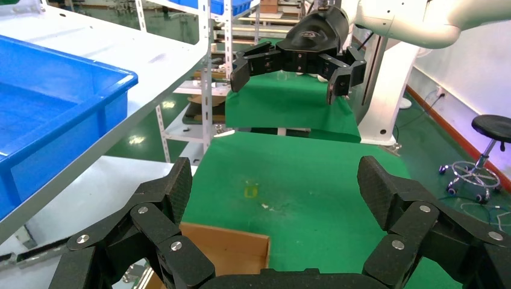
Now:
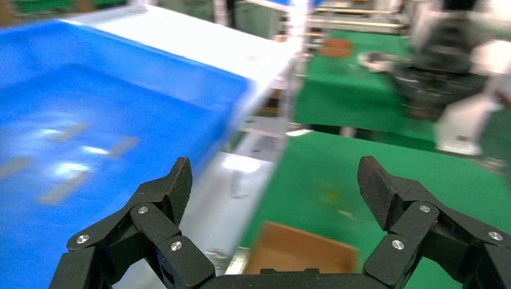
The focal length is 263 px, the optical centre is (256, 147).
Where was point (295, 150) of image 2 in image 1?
[218, 151]
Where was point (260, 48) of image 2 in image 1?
[171, 49]
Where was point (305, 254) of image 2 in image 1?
[224, 252]
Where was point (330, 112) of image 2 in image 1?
[262, 115]
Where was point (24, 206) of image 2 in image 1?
out of view
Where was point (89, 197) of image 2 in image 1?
out of view
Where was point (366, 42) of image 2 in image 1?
hidden
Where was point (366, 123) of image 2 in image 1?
[294, 122]
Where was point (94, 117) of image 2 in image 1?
out of view
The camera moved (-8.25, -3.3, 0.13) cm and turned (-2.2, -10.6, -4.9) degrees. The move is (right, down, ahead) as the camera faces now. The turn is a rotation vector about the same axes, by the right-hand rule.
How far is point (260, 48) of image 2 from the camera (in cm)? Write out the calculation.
Match in image 1: (171, 49)
Lens distortion: small
Without the rotation = (171, 49) rotated by (2.2, 10.6, 4.9) degrees = (230, 37)
Disparity in x = 230 − 260 = -30 px
Pixels from centre = 230 − 256 = -26 px
Depth = (focal length × move right − pixels from centre × move ahead) ÷ disparity = (263 × (-8.25) − (-26) × 0.13) ÷ (-30) = (-2169.75 − (-3.38)) ÷ (-30) = -2166.37 ÷ (-30) = 72.2 cm
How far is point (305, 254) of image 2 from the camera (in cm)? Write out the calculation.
Match in image 1: (224, 252)
Lens distortion: small
Without the rotation = (224, 252) rotated by (2.2, 10.6, 4.9) degrees = (265, 239)
Disparity in x = 265 − 305 = -40 px
Pixels from centre = 265 − 256 = 9 px
Depth = (focal length × move right − pixels from centre × move ahead) ÷ disparity = (263 × (-8.25) − 9 × 0.13) ÷ (-40) = (-2169.75 − 1.17) ÷ (-40) = -2170.92 ÷ (-40) = 54.3 cm
